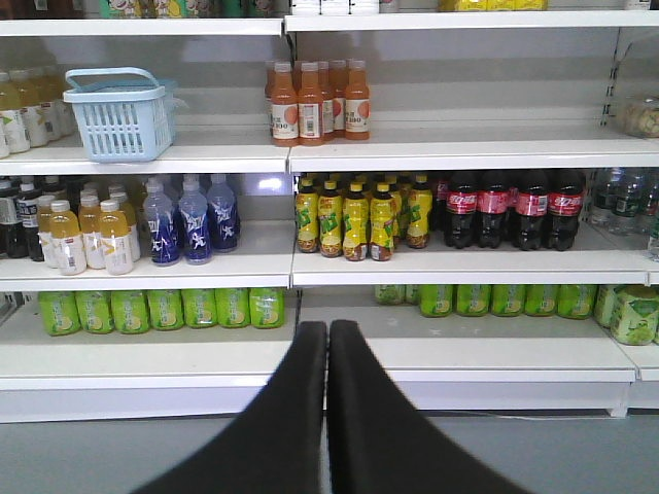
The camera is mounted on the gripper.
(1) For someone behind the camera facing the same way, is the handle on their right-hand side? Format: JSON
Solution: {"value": "no"}
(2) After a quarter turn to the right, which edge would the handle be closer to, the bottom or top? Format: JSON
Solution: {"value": "top"}
